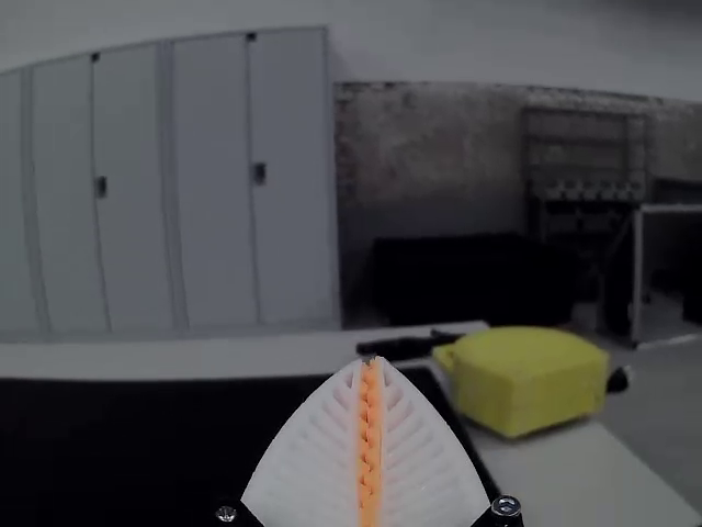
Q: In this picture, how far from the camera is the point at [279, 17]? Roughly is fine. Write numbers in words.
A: Three hundred eighty centimetres.
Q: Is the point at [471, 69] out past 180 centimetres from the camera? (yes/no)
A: Yes.
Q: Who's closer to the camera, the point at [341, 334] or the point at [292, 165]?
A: The point at [341, 334].
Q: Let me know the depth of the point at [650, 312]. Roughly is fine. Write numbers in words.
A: Three hundred seventy-seven centimetres.
